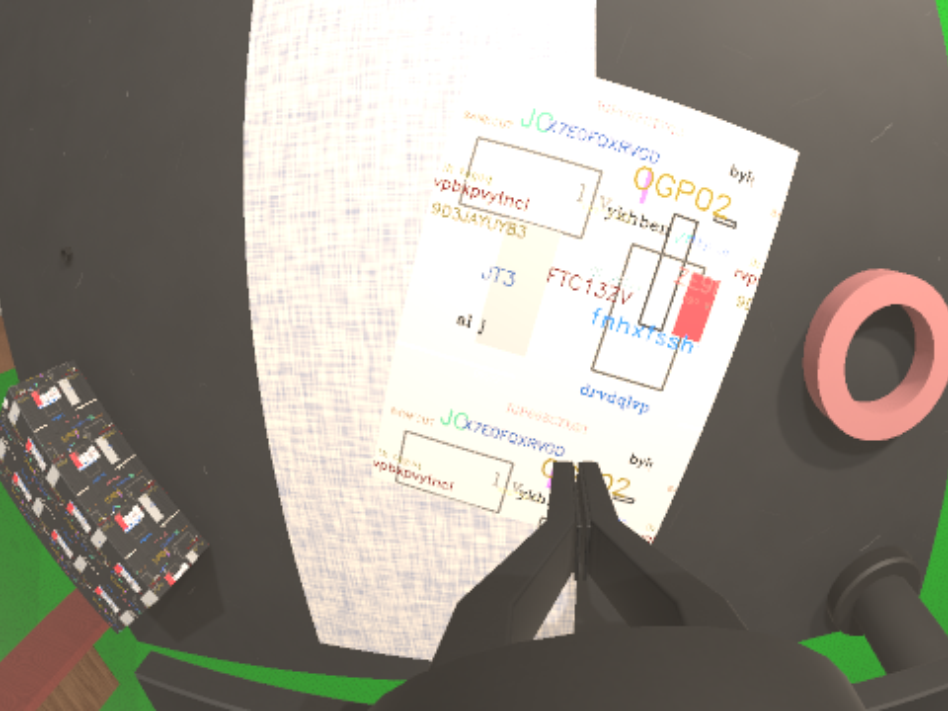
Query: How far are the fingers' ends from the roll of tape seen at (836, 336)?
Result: Estimated at 240 millimetres.
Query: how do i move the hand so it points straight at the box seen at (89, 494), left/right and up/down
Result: About 378 millimetres to the left and 118 millimetres down.
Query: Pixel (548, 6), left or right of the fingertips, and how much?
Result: Probably 5 millimetres to the left.
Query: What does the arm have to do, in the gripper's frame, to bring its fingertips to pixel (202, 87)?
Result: You'd move 253 millimetres to the left, 181 millimetres up and 208 millimetres forward.
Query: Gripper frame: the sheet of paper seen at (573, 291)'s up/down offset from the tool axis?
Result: Shift 25 millimetres up to line up.
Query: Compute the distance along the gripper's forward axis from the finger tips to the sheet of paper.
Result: That'd be 197 millimetres.
